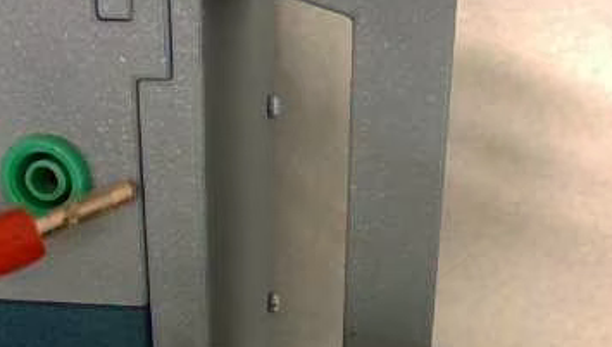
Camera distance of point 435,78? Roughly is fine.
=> about 4 inches
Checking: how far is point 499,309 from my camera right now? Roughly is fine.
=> about 8 inches
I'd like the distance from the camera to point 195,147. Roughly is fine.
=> about 5 inches
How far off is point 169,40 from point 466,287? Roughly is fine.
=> about 5 inches
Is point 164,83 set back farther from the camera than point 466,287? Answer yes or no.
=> no
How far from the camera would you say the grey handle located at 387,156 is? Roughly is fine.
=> about 4 inches
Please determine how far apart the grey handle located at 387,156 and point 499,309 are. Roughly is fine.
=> about 4 inches
